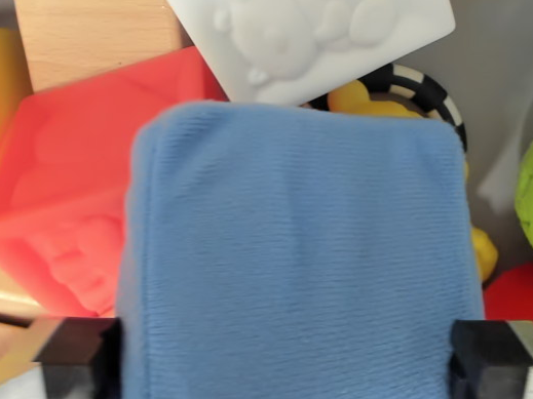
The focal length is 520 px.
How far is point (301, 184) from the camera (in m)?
0.100
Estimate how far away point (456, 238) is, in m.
0.109
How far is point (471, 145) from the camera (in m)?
0.182
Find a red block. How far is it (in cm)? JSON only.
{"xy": [49, 210], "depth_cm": 11.8}
